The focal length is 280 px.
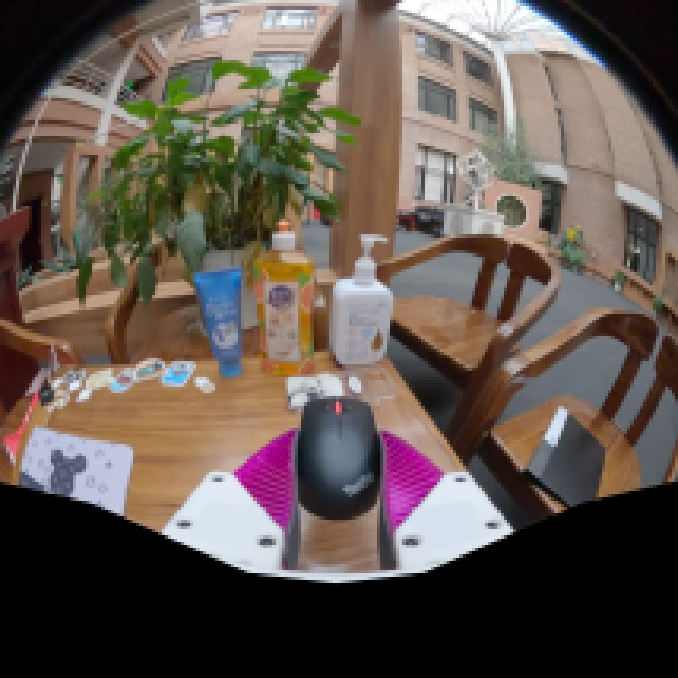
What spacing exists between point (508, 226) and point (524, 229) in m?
0.54

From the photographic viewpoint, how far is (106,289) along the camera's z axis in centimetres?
148.2

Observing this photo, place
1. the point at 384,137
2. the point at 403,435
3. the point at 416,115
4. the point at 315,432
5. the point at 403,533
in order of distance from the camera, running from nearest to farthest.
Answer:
the point at 403,533 → the point at 315,432 → the point at 403,435 → the point at 384,137 → the point at 416,115

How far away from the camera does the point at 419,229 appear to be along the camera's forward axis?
20.417 ft

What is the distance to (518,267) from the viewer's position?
99.1 centimetres

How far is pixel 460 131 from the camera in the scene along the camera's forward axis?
548.9 cm

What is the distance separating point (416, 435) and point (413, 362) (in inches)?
47.25

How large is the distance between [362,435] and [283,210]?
75.1cm

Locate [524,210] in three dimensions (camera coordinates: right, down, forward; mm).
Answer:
(4789, -3257, 5337)

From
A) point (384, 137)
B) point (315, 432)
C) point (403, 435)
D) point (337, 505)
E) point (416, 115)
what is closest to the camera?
point (337, 505)

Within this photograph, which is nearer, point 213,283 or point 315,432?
point 315,432

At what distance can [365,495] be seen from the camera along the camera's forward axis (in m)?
0.13

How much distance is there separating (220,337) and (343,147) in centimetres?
136.5

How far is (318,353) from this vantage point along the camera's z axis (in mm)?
477

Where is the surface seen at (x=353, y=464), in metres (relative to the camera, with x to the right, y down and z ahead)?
(0.007, 0.064, 0.133)

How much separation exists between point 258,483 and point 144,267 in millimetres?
743

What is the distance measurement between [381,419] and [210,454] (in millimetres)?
214

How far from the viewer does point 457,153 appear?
5876 mm

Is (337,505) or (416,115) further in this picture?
(416,115)

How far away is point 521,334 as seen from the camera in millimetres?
672

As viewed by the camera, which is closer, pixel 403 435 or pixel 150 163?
pixel 403 435

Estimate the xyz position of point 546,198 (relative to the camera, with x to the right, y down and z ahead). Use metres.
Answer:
(5.674, -3.775, 5.101)

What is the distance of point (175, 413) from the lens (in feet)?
1.04
